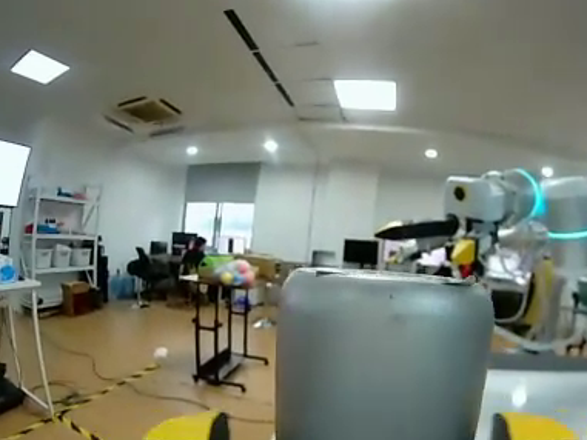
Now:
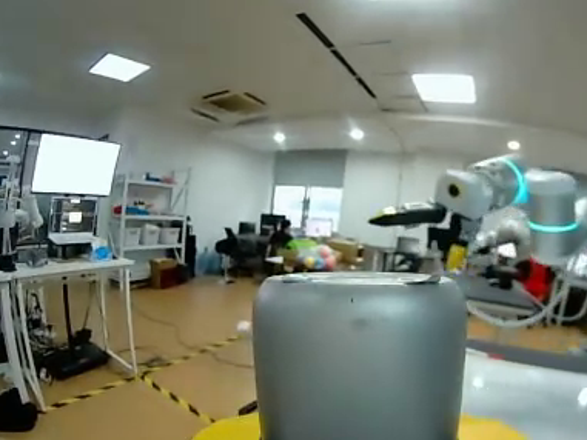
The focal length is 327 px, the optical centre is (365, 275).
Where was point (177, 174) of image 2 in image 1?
[89, 190]
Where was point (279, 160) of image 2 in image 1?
[191, 175]
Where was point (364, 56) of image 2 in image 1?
[287, 59]
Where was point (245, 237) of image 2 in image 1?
[157, 257]
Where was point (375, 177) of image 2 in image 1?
[288, 191]
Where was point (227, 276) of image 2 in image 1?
[140, 299]
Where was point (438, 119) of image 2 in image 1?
[355, 127]
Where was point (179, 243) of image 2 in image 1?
[91, 265]
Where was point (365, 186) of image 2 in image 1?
[278, 201]
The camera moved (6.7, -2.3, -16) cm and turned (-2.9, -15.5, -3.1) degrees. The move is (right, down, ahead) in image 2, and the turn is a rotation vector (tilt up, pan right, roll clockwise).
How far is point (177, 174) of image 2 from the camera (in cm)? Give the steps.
Match in image 1: (89, 190)
Lens distortion: too large to triangulate
Depth ~ 424.5 cm
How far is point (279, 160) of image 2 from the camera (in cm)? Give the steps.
Match in image 1: (191, 175)
Lens distortion: too large to triangulate
Depth ~ 547.2 cm
